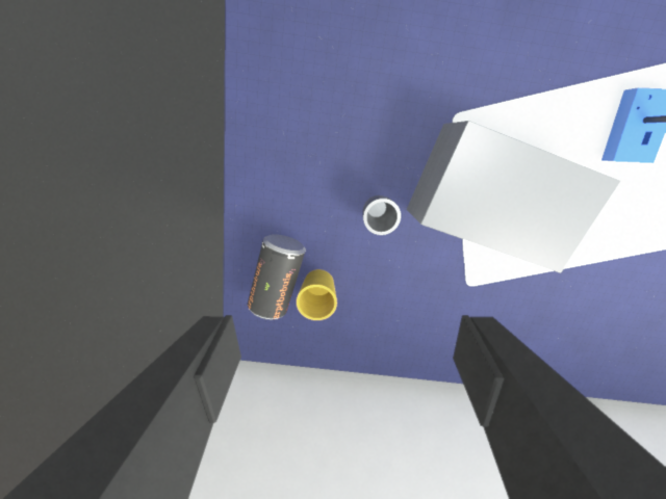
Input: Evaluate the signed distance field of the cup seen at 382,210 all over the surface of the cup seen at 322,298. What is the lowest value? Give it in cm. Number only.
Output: 10.5
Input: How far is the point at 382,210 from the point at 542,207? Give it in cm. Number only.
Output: 21.0
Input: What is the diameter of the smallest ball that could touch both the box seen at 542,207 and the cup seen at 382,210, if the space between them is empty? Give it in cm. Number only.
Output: 2.1
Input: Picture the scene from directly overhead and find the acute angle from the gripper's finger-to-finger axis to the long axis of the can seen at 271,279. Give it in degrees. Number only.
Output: 71
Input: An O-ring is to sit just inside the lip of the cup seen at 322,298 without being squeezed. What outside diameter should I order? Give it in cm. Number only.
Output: 5.4
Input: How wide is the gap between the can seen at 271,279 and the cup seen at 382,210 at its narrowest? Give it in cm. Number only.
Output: 10.1
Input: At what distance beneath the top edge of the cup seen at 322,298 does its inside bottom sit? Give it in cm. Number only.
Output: 6.5
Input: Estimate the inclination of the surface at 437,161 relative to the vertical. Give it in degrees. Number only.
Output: 0
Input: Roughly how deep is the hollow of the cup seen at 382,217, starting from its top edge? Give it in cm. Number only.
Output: 6.0
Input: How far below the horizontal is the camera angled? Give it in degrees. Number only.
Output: 70
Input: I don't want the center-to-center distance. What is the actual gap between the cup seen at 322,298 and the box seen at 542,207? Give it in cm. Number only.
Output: 15.9
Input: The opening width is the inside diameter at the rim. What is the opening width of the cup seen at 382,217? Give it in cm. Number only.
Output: 4.3
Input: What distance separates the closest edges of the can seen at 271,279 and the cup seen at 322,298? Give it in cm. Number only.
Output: 1.0
